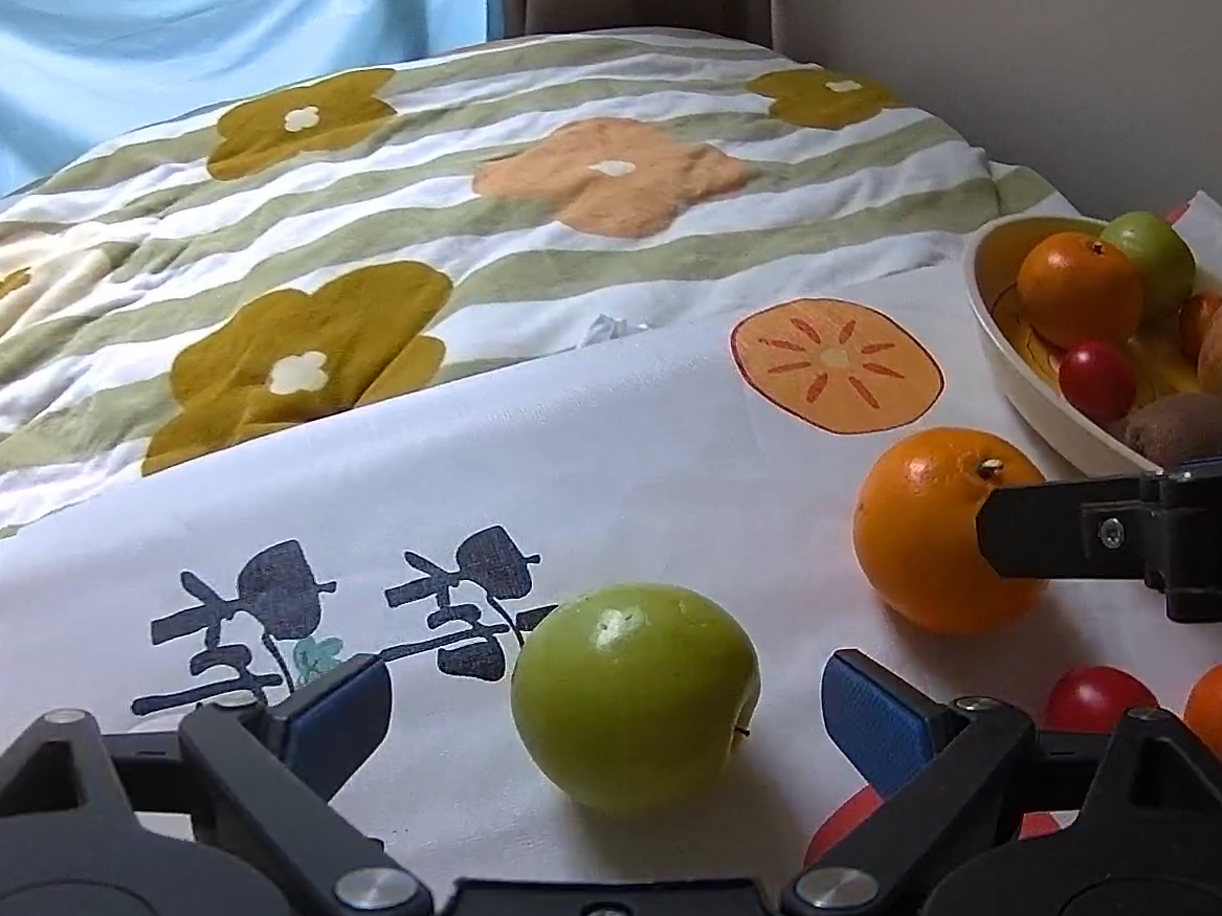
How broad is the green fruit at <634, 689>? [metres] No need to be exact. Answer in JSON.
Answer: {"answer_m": 0.05}
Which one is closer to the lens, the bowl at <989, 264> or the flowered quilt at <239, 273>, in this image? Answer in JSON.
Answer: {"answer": "bowl"}
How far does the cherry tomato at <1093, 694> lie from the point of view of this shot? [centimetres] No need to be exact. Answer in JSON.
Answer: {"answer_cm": 17}
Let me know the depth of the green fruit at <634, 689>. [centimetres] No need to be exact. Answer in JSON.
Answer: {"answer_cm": 15}
